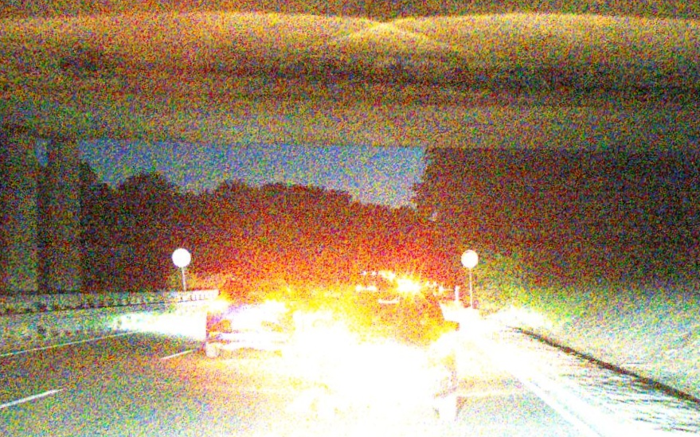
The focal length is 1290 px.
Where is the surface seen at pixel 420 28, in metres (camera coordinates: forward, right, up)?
(21.72, 1.18, 3.04)

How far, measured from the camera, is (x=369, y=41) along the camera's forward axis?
2336 centimetres

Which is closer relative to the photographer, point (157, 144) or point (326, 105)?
point (326, 105)

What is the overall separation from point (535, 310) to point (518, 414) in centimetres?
3888

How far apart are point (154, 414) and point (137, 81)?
484 inches

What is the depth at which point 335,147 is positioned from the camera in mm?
45682

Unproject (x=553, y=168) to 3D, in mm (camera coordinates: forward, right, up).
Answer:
(71554, 11396, 2664)

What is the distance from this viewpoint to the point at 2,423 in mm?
14511

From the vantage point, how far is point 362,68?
28.3 meters

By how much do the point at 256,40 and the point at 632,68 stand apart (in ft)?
28.0

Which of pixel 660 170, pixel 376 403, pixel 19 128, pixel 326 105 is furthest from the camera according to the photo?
pixel 660 170

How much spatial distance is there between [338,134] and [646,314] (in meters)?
10.5

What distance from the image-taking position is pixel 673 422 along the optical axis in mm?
14320

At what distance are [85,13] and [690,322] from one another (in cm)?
1767

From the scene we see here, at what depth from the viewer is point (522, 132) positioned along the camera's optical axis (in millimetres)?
37931

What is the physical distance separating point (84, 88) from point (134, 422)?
43.8 feet

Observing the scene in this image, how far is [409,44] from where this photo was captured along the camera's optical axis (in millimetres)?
23615

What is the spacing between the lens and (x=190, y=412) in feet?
52.6

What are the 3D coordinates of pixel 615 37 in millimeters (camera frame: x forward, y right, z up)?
(22718, 4708, 3048)

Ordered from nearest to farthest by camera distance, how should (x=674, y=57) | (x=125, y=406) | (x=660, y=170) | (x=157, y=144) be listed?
1. (x=125, y=406)
2. (x=674, y=57)
3. (x=157, y=144)
4. (x=660, y=170)

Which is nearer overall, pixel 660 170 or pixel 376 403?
pixel 376 403

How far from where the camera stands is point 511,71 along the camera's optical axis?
29083 millimetres

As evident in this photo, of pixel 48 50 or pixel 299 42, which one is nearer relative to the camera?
pixel 299 42
